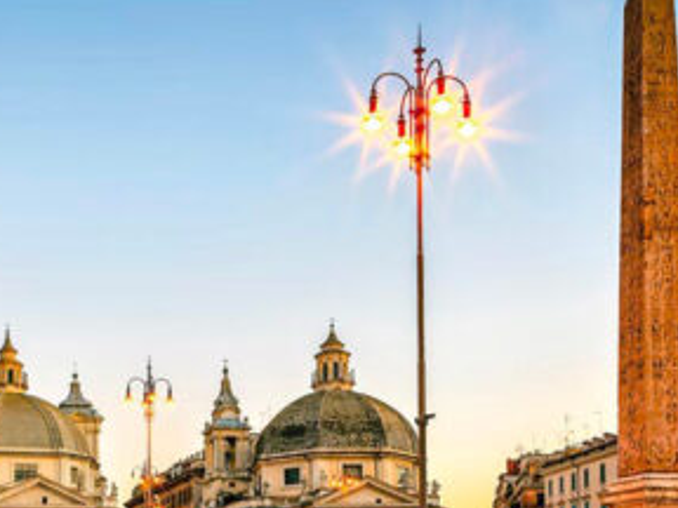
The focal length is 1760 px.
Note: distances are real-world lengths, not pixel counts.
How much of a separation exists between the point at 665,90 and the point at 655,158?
143 cm

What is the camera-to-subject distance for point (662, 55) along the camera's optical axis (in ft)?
119

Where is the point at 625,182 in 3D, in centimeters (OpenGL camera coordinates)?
(584, 148, -3671)

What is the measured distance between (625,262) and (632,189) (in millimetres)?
1487

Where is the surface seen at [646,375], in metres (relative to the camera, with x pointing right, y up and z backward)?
(6.02, -2.38, -35.36)

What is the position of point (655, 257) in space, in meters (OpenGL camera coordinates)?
(6.25, -0.07, -35.57)

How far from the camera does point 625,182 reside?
36712mm

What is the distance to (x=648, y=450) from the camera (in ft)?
115

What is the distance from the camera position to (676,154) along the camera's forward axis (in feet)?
119

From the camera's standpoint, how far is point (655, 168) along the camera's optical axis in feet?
118

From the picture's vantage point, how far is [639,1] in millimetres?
36406

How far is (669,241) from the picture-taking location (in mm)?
35656

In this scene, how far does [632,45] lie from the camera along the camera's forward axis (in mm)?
36817

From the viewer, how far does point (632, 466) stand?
35.6 meters
